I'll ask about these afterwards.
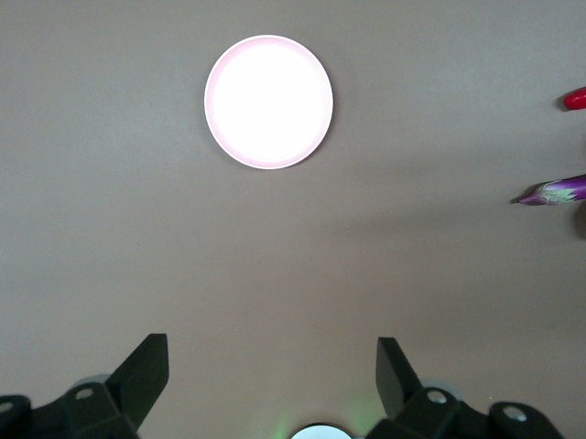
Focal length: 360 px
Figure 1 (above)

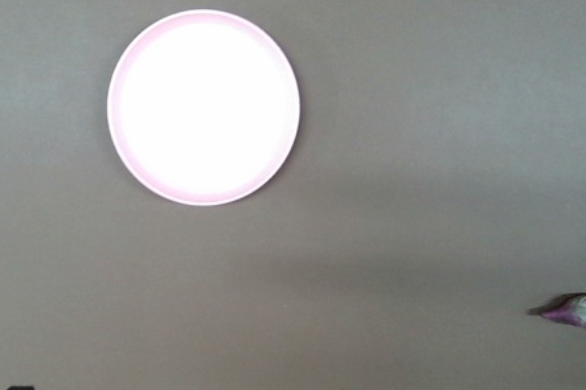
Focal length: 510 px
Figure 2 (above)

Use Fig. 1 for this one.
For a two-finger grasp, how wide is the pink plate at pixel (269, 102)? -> Somewhere near 201mm.
